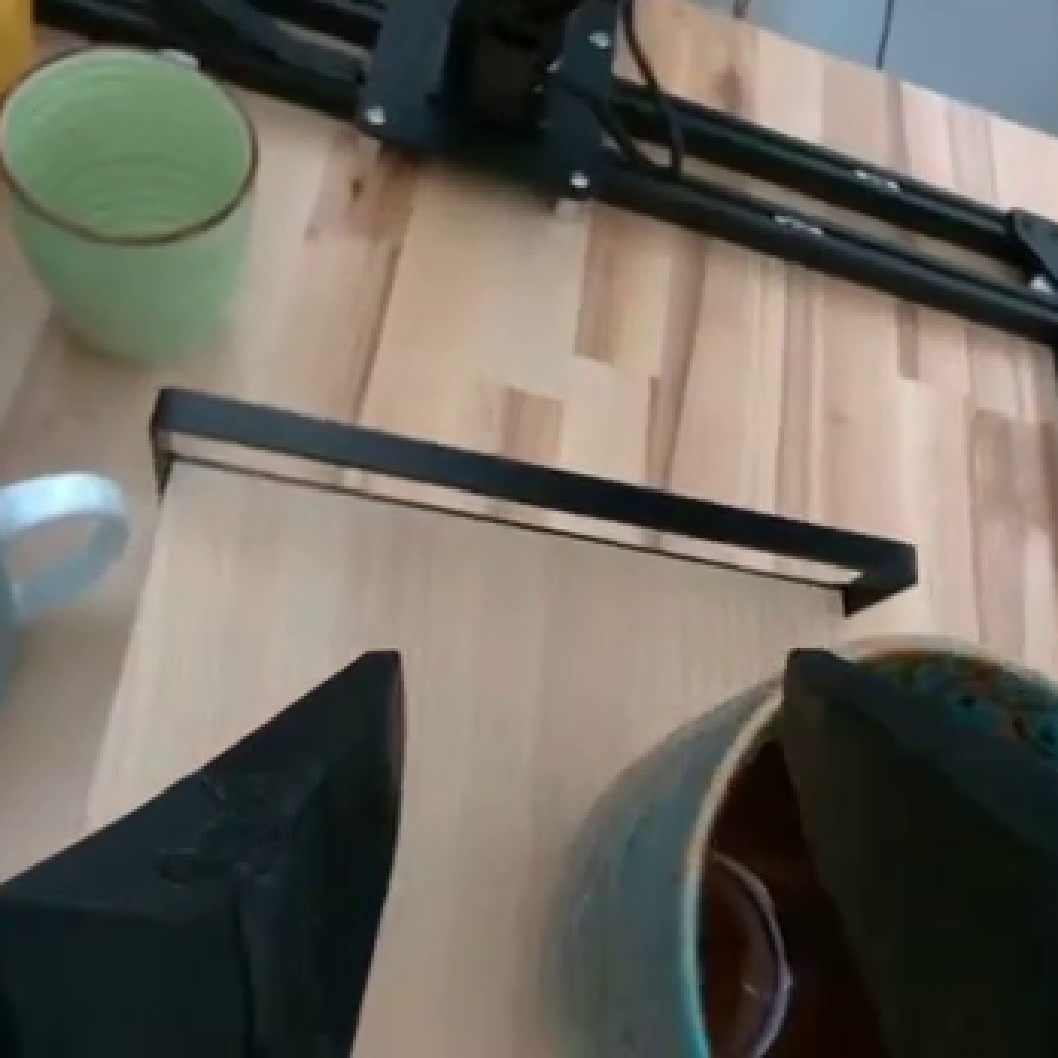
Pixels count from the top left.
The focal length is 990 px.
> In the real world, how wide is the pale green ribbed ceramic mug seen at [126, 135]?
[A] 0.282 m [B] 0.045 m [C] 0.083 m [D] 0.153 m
C
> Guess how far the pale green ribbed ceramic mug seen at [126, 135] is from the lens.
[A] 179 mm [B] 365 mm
B
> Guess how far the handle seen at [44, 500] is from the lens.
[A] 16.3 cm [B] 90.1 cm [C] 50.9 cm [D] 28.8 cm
D
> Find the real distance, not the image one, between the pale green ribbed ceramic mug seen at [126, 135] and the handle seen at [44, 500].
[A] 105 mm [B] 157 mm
B
